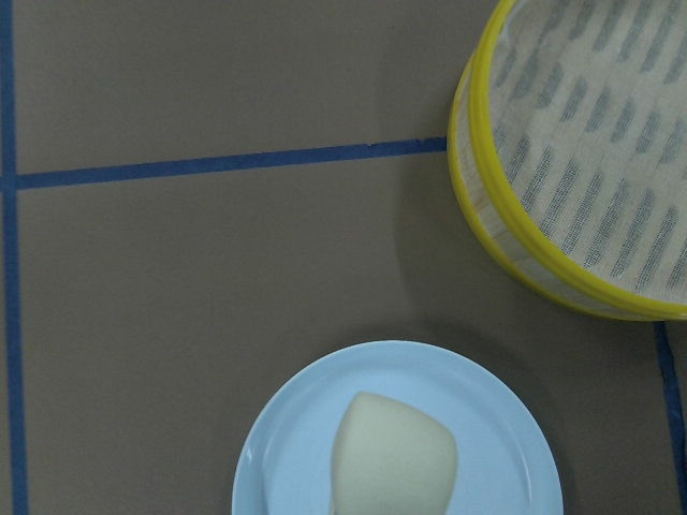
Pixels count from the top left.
Is it more than 20 centimeters from the camera to the spot at pixel (656, 438)?

yes

the depth at the spot at pixel (608, 146), in cm?

~29.1 centimeters

Tell me the distance from the viewpoint to the spot at pixel (399, 420). Use cm.

~29.6 centimeters

In this photo, does the spot at pixel (649, 481) lie less than 20 centimeters from the point the shot was taken from?

no

